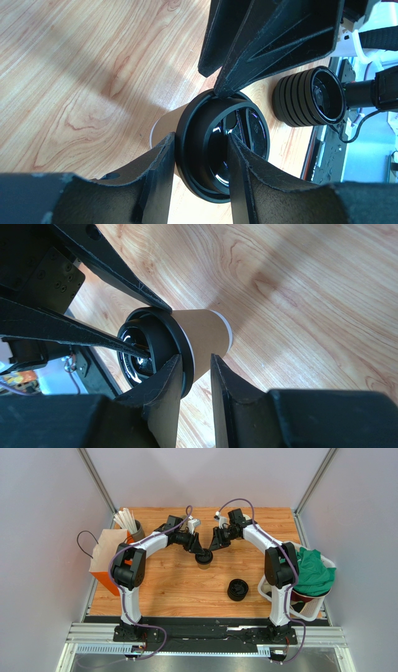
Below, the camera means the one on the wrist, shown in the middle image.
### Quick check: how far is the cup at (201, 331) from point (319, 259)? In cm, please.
Around 11.5 cm.

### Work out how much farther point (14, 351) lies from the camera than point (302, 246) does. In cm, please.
Point (14, 351) sits 24.6 cm further back.

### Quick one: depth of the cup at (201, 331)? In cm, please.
It's 18.0 cm away.

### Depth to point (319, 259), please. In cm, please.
Estimated at 16.4 cm.

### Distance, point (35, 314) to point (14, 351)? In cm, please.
Close to 42.6 cm.

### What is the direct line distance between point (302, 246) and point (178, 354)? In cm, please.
About 13.9 cm.

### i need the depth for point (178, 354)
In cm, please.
Roughly 15.7 cm.

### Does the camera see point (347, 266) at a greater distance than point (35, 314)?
Yes.

